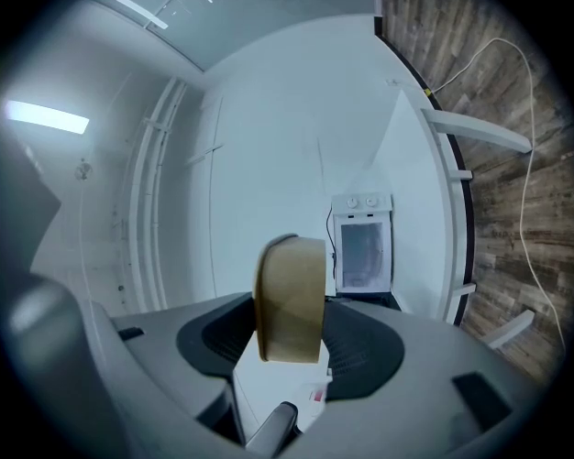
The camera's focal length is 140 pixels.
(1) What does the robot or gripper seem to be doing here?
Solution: Holding an object
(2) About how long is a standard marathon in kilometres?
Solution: About 42 kilometres
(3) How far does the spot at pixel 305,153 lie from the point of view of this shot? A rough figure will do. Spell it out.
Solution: One hundred one centimetres.
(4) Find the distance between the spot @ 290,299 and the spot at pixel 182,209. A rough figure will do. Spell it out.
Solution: Two hundred twenty-four centimetres.
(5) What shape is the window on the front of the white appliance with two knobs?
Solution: It is roughly rectangular.
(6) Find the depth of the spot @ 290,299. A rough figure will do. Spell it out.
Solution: Nine centimetres.
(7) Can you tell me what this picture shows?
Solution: A wide-angle, sideways view of a mostly white room with a wooden-look floor, where a gripper with dark pads holds a tan and yellowish item in front of a white appliance with two knobs.
